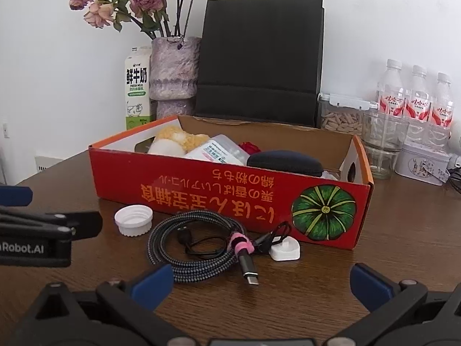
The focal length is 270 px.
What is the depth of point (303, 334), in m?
0.168
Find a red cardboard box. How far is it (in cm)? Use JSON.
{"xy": [203, 192], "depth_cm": 26.7}
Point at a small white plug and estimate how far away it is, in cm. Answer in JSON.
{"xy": [284, 250], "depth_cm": 23.9}
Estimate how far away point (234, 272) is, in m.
0.222
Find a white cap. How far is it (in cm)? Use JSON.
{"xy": [132, 220], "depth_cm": 24.9}
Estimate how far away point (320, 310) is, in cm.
18.8
